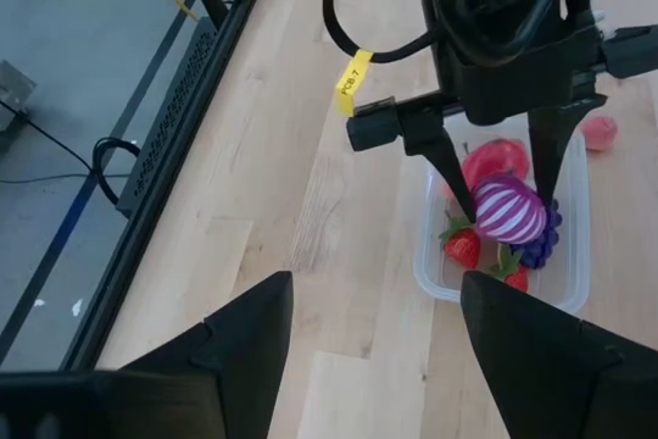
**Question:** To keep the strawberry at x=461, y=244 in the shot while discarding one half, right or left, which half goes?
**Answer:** left

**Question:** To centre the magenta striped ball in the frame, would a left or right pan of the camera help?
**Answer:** right

